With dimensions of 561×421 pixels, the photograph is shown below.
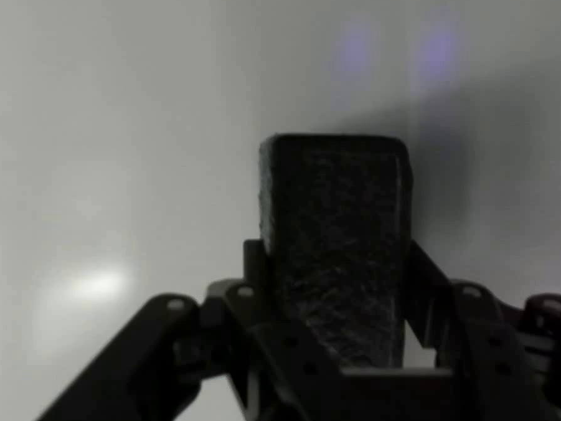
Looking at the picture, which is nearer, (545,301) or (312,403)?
(312,403)

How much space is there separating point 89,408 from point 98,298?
0.127m

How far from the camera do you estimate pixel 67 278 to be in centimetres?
19.7

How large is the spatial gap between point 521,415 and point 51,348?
19.4cm

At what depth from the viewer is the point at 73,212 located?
191 mm

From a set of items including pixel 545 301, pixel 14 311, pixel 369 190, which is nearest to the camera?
pixel 545 301

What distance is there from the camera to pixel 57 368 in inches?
8.05

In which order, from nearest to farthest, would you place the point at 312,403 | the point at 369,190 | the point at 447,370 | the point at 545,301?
1. the point at 312,403
2. the point at 447,370
3. the point at 545,301
4. the point at 369,190

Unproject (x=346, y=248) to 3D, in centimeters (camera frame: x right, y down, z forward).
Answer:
(2.1, 1.2, 14.8)

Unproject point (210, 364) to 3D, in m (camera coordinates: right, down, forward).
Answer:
(-0.018, 0.040, 0.117)

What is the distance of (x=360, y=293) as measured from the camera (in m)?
0.149

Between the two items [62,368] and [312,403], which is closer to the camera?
[312,403]

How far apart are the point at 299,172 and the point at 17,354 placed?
0.530ft

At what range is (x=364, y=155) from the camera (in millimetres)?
147

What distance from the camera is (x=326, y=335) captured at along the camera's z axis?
0.148 metres

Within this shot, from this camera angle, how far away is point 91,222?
192 mm

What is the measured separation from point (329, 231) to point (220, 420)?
11.1 centimetres

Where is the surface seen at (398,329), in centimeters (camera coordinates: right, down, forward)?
(3.8, 3.9, 15.1)

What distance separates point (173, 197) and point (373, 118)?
8.7 cm

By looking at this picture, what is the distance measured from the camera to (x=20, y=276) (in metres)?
0.197

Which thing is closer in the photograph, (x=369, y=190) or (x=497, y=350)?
(x=497, y=350)

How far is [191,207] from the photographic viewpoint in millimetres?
190

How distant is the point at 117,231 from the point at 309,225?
0.093 metres
